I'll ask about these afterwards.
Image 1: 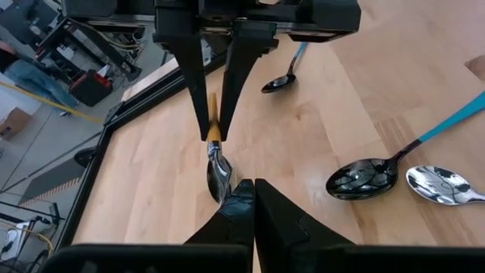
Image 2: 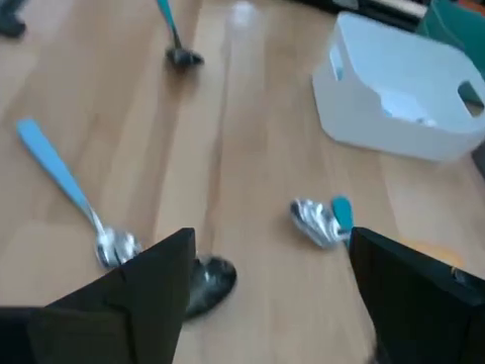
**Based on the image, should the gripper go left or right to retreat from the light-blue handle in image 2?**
right

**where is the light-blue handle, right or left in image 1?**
right

